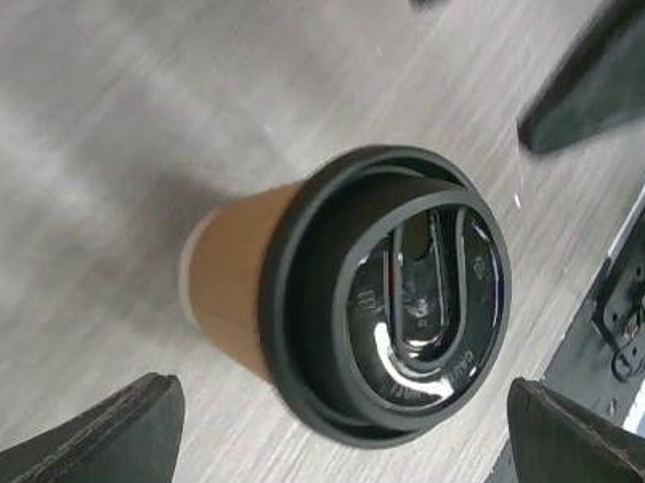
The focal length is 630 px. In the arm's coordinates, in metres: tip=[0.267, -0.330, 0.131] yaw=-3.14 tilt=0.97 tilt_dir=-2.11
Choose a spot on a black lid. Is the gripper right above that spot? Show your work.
Black lid: at (385, 284)
Spot straight below the gripper: (295, 375)
Offset right in the picture ≈ 0.019 m
Offset up in the picture ≈ 0.023 m
Picture right, in the arm's axes = (cos(yaw), sin(yaw)) = (cos(-3.14), sin(-3.14)) = (-1.000, -0.002)
Picture up, in the arm's axes = (-sin(yaw), cos(yaw)) = (0.002, -1.000)
Move = offset right * picture right + offset up * picture up = 0.019 * (-1.000, -0.002) + 0.023 * (0.002, -1.000) = (-0.019, -0.023) m
Target = tip + move = (0.267, -0.330) + (-0.019, -0.023) = (0.248, -0.353) m
Distance to move = sqrt((-0.019)^2 + (-0.023)^2) = 0.030 m
Lined up (within 0.02 m)? 0.030 >= 0.02, so no
